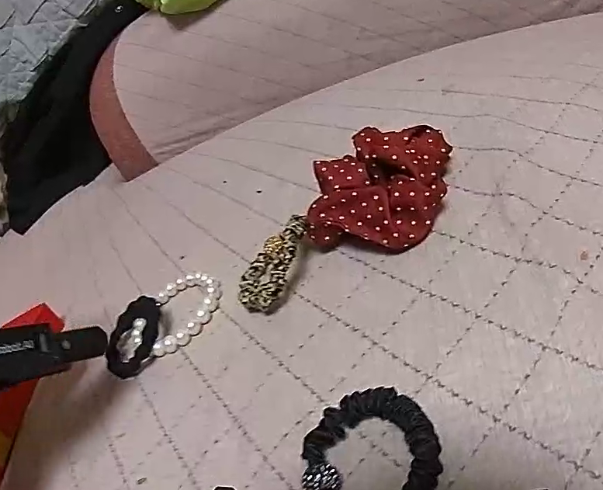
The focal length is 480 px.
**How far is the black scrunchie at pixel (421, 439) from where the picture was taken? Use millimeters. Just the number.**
147

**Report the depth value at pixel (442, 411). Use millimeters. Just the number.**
156

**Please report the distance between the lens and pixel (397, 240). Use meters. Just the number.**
0.234

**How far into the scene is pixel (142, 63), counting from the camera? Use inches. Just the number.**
24.0

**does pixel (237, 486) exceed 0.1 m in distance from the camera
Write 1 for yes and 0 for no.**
1

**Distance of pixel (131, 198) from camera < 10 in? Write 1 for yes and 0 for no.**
0

